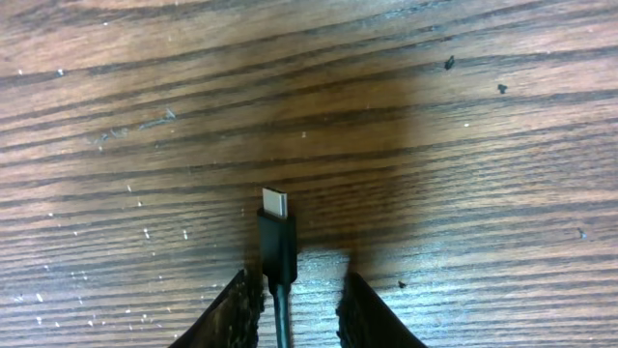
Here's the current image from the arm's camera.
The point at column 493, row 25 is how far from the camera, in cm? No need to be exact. Roughly 7 cm from the viewpoint.
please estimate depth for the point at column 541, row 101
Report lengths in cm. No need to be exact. It's roughly 8 cm from the lens.
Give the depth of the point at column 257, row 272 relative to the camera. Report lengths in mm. 99 mm, roughly.
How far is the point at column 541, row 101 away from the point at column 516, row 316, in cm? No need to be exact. Looks like 6 cm.
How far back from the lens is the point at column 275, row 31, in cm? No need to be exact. About 8 cm from the camera.
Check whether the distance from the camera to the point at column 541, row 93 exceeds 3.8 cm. yes
